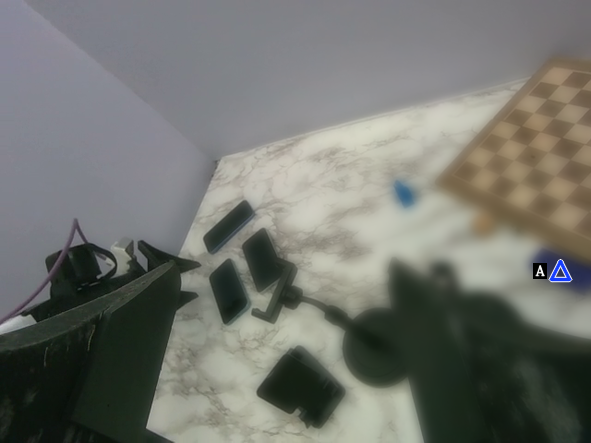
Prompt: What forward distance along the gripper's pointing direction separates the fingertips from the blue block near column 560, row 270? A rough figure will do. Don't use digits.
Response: sixteen centimetres

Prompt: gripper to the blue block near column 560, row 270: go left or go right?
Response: right

